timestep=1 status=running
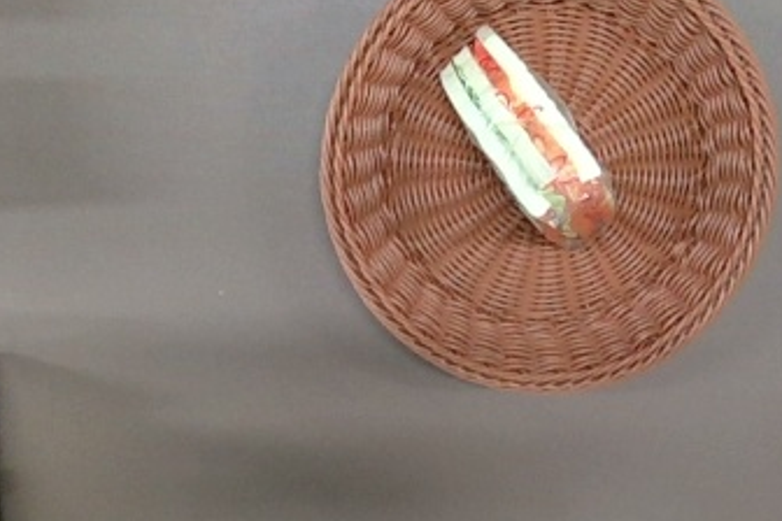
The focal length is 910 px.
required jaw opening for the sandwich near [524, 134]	0.052m.
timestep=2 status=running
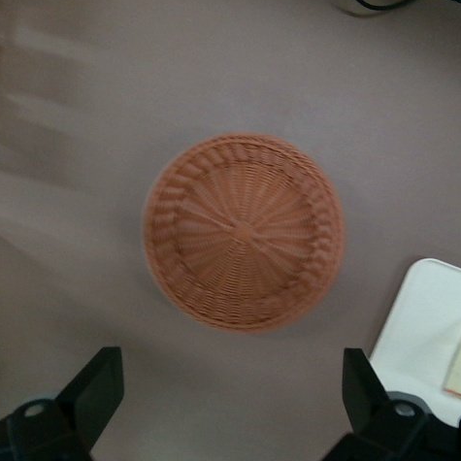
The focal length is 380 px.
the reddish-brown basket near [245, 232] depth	0.586m.
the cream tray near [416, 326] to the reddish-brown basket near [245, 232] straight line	0.316m.
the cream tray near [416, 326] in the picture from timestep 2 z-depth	0.605m.
